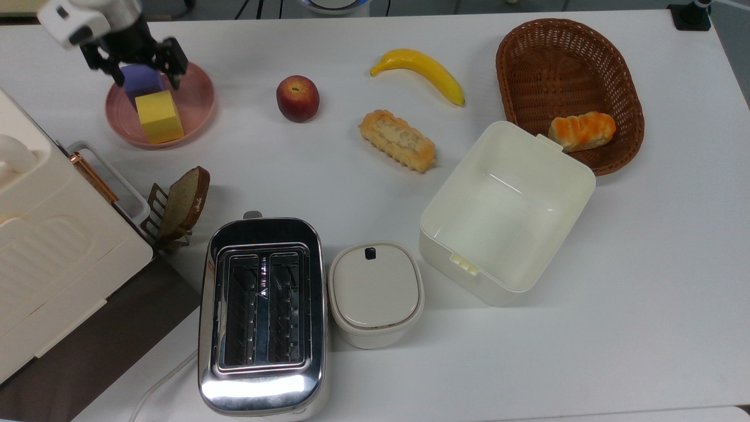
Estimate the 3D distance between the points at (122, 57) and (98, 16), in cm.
11.9
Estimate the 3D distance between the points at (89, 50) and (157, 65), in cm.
9.7
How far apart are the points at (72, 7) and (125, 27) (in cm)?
6.9
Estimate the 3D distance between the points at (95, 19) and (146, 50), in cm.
11.2
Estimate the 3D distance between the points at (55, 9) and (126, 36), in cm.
8.8
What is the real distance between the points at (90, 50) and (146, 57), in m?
0.082
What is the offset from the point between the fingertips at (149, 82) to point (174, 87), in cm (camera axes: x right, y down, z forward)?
4.6, 0.9, -0.8
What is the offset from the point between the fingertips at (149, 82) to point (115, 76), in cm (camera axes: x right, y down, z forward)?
-4.3, -0.3, -3.0
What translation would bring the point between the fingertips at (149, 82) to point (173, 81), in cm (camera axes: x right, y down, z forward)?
5.0, 0.3, -2.3
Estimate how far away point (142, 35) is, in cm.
76.4
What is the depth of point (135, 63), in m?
0.823
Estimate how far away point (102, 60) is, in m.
0.836
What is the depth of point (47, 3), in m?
0.689
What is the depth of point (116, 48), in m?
0.755
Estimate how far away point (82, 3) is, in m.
0.671
